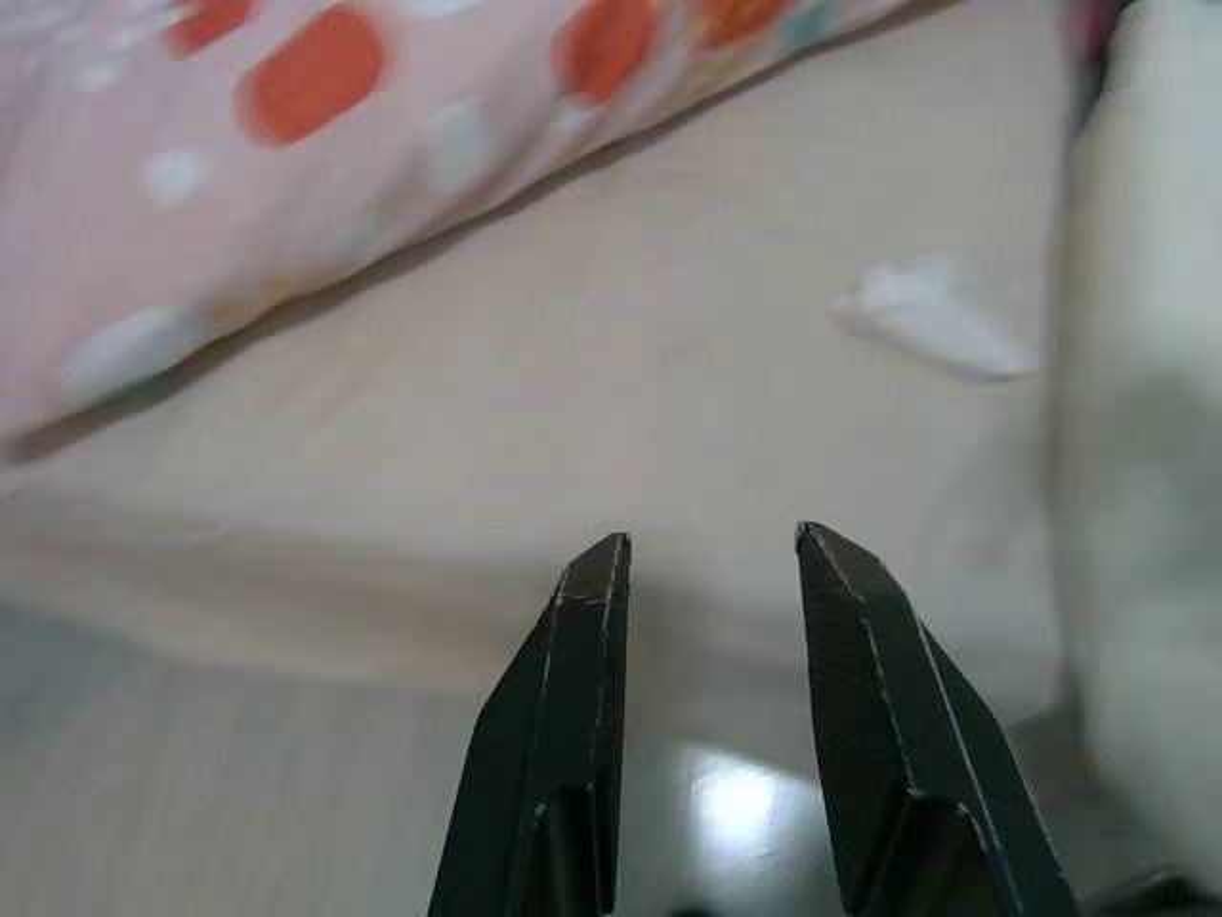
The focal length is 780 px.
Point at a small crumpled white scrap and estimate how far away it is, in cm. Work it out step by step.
Pixel: (934, 314)
Edges: (859, 276), (1036, 349)
Apparent span = √((1036 − 859)² + (349 − 276)²) = 191 px
True span ≈ 8.4 cm
Distance from the camera = focal length × true span ÷ apparent span = 780 × 8.4 ÷ 191 = 34.3 cm
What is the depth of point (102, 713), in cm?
74.8
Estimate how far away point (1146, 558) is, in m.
0.30
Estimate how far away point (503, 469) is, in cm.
38.1
